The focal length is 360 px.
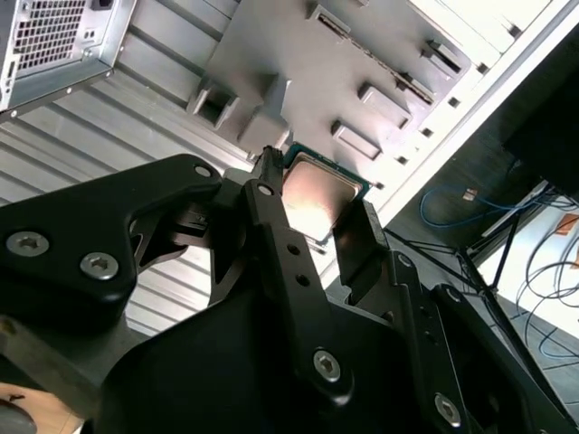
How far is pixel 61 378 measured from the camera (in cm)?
6.3

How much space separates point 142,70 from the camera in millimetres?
367

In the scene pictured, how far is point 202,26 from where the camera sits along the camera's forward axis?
0.344 meters

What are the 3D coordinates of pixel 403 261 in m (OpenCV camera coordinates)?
(0.039, 0.016, 0.122)

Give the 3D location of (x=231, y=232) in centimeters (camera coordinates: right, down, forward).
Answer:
(-1.8, 0.6, 11.0)

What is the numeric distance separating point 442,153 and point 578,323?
1.737 m

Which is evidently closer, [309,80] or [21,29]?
[21,29]

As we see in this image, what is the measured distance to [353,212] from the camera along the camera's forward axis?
15.2 cm

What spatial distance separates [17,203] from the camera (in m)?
0.070

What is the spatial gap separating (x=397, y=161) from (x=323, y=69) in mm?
137

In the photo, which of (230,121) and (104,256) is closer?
(104,256)

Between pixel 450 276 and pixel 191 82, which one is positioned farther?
pixel 450 276

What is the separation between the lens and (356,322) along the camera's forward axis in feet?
0.287

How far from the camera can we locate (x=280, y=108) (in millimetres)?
271

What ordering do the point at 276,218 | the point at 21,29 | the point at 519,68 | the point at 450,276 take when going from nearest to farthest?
the point at 276,218 → the point at 21,29 → the point at 519,68 → the point at 450,276

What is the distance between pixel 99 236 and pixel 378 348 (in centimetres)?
6.6

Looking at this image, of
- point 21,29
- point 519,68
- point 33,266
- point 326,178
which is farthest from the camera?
point 519,68

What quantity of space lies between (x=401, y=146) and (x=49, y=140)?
40.1cm

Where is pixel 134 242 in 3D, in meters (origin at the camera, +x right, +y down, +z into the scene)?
(-0.040, 0.007, 0.093)

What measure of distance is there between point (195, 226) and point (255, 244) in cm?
2.6

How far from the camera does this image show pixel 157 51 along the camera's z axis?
0.357 m

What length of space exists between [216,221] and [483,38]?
14.16 inches

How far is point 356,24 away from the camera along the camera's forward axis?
33.3 cm
